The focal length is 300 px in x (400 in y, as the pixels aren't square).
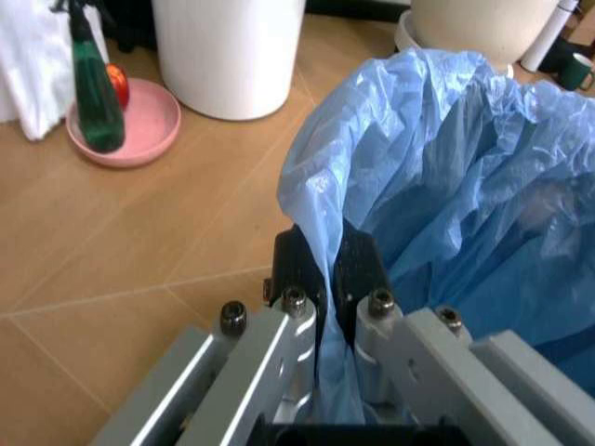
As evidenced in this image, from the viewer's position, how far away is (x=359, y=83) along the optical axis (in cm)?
13.6

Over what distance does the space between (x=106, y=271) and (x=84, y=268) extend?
3.3 cm

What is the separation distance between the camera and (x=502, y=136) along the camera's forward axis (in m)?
0.174

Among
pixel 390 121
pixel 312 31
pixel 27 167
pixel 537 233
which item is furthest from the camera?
pixel 312 31

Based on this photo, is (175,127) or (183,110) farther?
(183,110)

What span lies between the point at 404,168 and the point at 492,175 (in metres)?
0.062

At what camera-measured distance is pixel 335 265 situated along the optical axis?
0.356 feet

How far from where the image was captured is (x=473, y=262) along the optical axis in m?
0.208

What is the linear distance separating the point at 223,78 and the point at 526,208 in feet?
1.990

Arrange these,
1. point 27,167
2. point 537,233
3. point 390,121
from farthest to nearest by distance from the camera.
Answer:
point 27,167, point 537,233, point 390,121

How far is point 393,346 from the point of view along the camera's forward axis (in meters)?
0.081

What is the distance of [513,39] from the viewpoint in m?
0.831

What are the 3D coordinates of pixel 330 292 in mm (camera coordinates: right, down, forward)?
(12, 18, 101)

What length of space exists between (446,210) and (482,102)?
0.052 metres

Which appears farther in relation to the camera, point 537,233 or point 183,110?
point 183,110

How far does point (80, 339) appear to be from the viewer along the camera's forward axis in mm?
418

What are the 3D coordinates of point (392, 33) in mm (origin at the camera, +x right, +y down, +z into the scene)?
(404, -587, 1234)

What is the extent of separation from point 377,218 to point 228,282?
0.368 metres

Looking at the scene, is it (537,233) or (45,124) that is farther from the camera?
(45,124)

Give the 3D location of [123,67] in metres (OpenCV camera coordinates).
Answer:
(-0.434, -0.294, 0.748)

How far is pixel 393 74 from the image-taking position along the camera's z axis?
0.142m

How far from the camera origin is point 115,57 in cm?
76.5

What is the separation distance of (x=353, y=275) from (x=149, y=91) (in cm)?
72.1
